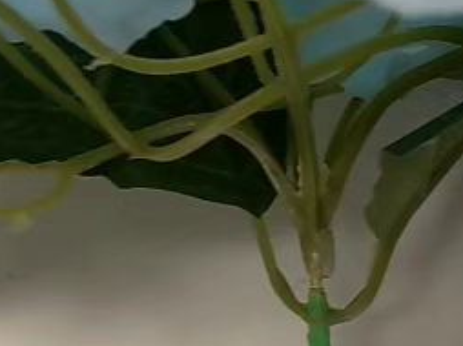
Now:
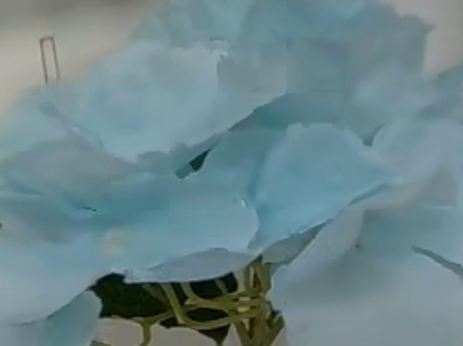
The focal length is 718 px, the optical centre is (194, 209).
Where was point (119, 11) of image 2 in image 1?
out of view
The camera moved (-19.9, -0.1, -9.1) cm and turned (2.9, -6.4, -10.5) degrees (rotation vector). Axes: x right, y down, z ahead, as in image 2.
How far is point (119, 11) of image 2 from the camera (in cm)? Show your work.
Same point in image 1: out of view, so can't triangulate
Estimated depth: about 24.7 cm
